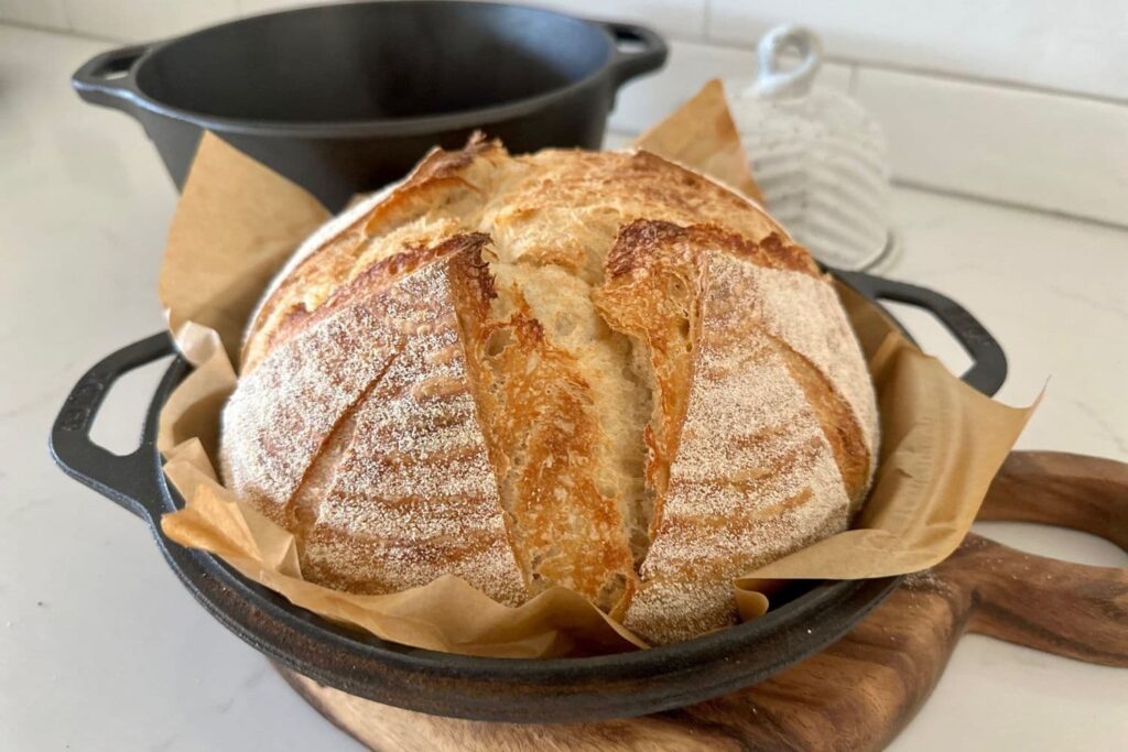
Give the 3D distance separating the white ceramic bell at (x=815, y=154) and the black cast iron pan at (x=457, y=671). Use mm. Number only. -> 368
longest dimension the white ceramic bell
Use mm. Number only. -> 127
Estimate the camera's range to the black handle loop at (x=96, y=458). Use mm. Number only. -> 471
